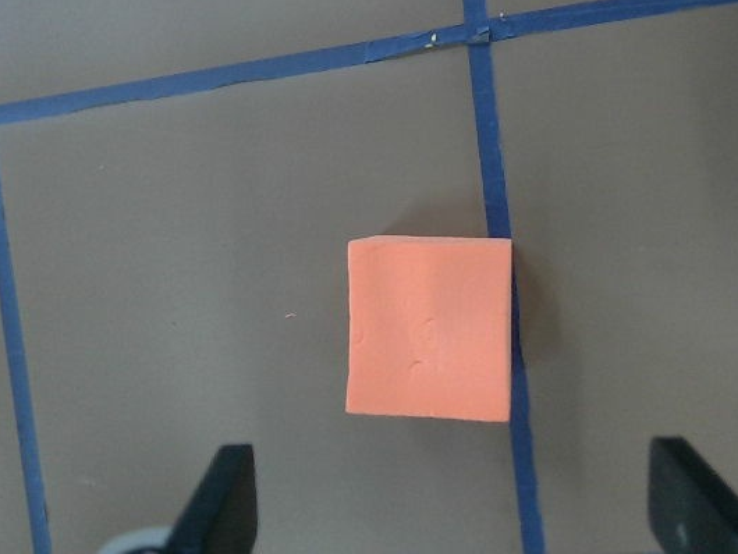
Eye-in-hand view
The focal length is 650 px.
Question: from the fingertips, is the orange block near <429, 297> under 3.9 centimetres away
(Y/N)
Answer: N

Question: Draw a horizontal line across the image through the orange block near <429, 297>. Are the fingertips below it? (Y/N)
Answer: Y

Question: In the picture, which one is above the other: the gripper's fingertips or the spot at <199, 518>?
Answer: the gripper's fingertips

